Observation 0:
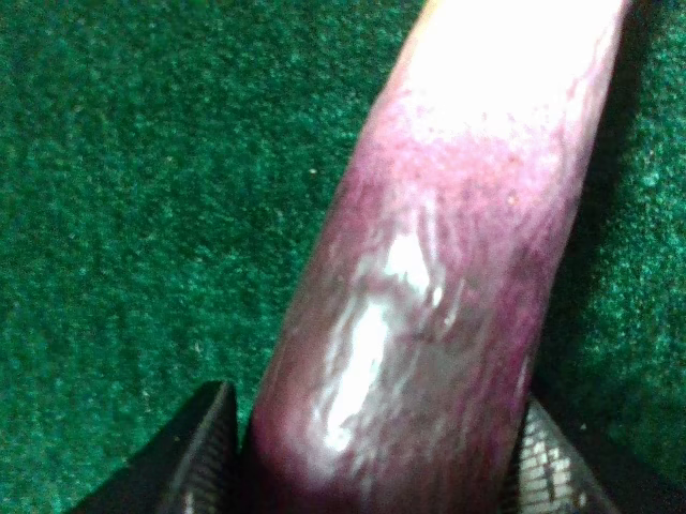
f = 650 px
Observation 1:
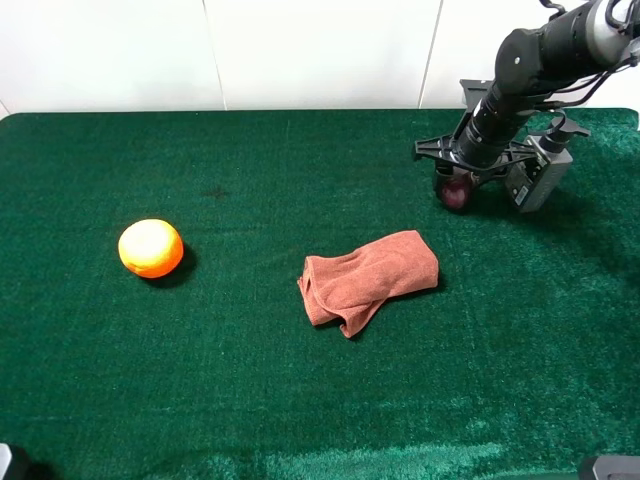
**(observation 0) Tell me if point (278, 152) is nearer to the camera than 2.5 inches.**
Nope.

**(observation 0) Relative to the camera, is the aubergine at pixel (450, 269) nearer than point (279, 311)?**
Yep.

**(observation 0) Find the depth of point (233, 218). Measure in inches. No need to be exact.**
I'd say 5 inches.

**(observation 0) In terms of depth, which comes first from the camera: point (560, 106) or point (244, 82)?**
Pretty sure it's point (560, 106).

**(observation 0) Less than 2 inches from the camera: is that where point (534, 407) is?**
Nope.

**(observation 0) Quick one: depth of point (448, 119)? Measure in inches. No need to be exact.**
I'd estimate 4 inches.

